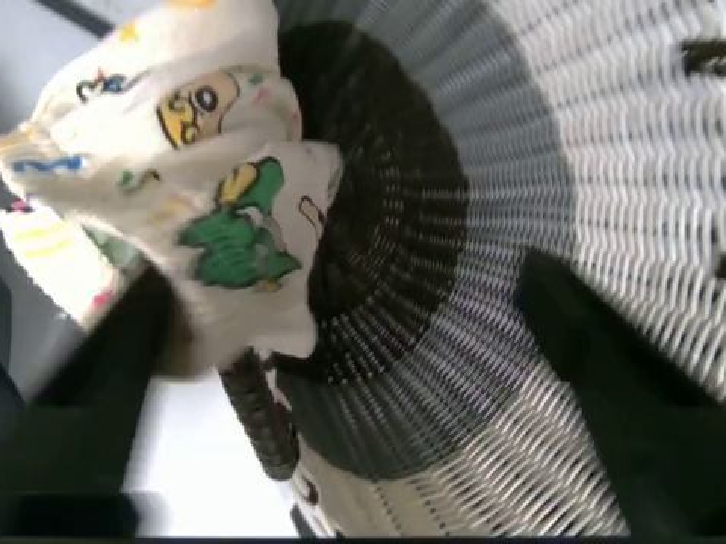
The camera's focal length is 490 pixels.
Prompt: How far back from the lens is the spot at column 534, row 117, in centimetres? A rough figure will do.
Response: ~41 centimetres.

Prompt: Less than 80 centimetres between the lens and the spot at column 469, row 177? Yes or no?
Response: Yes.

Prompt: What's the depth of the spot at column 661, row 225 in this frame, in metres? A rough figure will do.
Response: ~0.35 metres.

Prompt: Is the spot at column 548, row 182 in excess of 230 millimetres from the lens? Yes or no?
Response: Yes.

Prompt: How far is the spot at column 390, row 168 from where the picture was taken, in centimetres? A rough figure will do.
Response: ~61 centimetres.

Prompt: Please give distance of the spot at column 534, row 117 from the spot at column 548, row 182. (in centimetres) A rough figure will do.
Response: ~6 centimetres.

